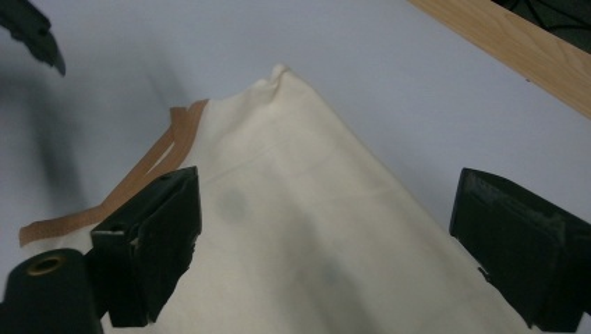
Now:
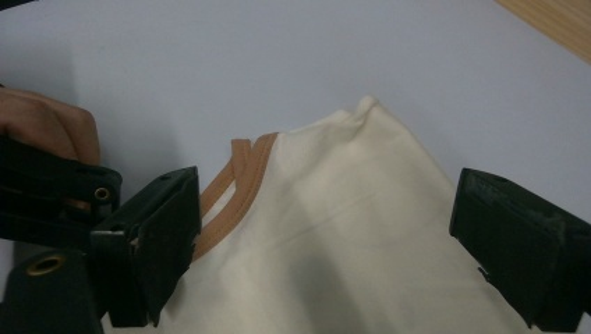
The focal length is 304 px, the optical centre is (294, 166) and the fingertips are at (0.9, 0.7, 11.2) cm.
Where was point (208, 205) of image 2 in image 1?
[152, 162]
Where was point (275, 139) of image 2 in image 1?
[206, 104]
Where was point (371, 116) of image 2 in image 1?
[283, 79]
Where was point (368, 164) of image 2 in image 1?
[282, 117]
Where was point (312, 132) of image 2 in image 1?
[236, 96]
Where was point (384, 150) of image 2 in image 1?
[295, 105]
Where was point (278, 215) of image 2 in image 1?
[209, 160]
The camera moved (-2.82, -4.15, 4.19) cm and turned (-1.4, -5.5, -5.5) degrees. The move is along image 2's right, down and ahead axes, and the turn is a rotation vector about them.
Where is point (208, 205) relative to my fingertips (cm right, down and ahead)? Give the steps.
Match in image 1: (152, 162)
Lens distortion: small
Corrected for the turn = (152, 162) rotated by (1.4, 5.5, 5.5) degrees = (187, 143)
Parallax in y = 143 − 205 = -62 px
Pixels from centre = 143 − 166 = -23 px
Depth = (focal length × move down − pixels from centre × move ahead) / parallax = (304 × (-4.15) − (-23) × 4.19) / (-62) = (-1261.6 − (-96.37)) / (-62) = -1165.23 / (-62) = 18.8 cm
Right of the camera = (x − centre x) × depth / focal length = (208 − 294) × 18.8 / 304 = -5.3 cm
Down from the camera = (y − centre y) × depth / focal length = (205 − 166) × 18.8 / 304 = 2.4 cm
Offset = (right, down, depth) − fingertips = (-5.3, 2.4, 18.8) − (0.9, 0.7, 11.2) = (-6.2, 1.7, 7.6) cm
Between the fingers? no
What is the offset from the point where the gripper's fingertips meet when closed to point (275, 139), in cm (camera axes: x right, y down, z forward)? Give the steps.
Match in image 1: (206, 104)
Lens distortion: small
Corrected for the turn = (206, 104) rotated by (1.4, 5.5, 5.5) degrees = (243, 91)
Parallax in y = 91 − 139 = -48 px
Pixels from centre = 91 − 166 = -75 px
Depth = (focal length × move down − pixels from centre × move ahead) / parallax = (304 × (-4.15) − (-75) × 4.19) / (-48) = (-1261.6 − (-314.25)) / (-48) = -947.35 / (-48) = 19.7 cm
Right of the camera = (x − centre x) × depth / focal length = (275 − 294) × 19.7 / 304 = -1.2 cm
Down from the camera = (y − centre y) × depth / focal length = (139 − 166) × 19.7 / 304 = -1.7 cm
Offset = (right, down, depth) − fingertips = (-1.2, -1.7, 19.7) − (0.9, 0.7, 11.2) = (-2.1, -2.4, 8.5) cm
Between the fingers? no
